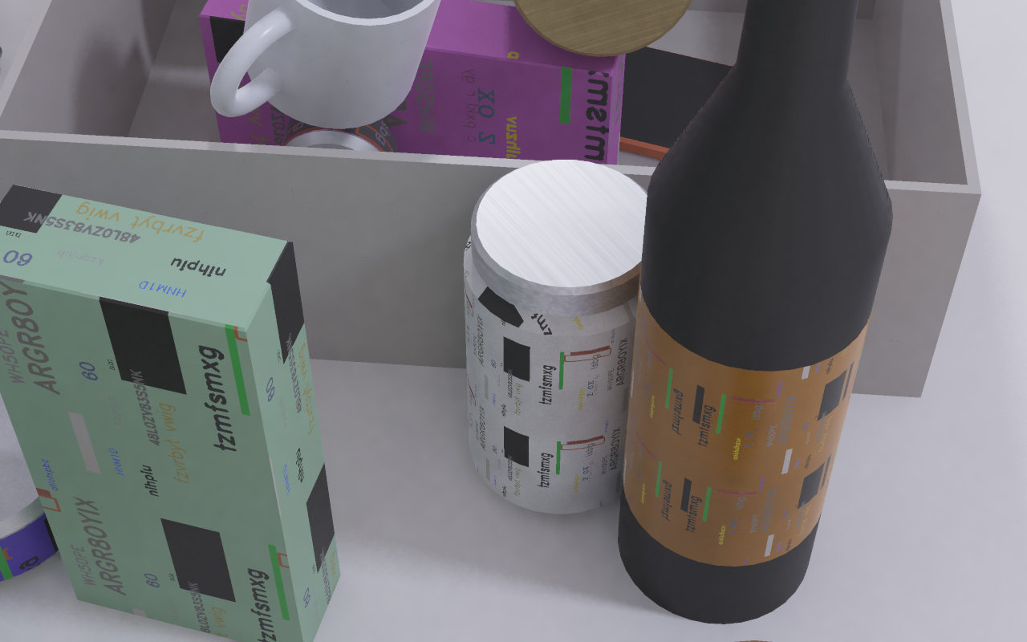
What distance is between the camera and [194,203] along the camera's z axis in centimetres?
63.9

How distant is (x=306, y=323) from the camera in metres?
0.69

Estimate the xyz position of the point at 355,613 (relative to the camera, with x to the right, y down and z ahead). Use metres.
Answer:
(-0.061, 0.112, 0.620)

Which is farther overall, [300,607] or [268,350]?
[300,607]

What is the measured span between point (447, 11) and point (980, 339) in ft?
0.91

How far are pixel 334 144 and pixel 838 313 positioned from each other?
11.77 inches

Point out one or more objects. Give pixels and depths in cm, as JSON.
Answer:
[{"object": "jar", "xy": [553, 332], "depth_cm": 56.4}, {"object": "box", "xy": [168, 414], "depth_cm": 51.1}]

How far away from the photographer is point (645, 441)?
565 mm

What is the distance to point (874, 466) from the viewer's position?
66.7 centimetres

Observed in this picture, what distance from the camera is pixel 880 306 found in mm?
651

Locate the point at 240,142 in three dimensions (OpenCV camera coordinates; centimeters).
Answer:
(-13.0, -8.5, 76.9)

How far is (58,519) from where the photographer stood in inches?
22.86

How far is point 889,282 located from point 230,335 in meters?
0.29

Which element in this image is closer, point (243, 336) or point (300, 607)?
point (243, 336)

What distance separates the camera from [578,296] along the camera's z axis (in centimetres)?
55.3

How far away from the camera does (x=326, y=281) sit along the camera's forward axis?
2.188ft

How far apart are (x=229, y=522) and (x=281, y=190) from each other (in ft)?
0.47

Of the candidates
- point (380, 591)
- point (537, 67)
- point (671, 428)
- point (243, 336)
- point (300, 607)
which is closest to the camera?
point (243, 336)
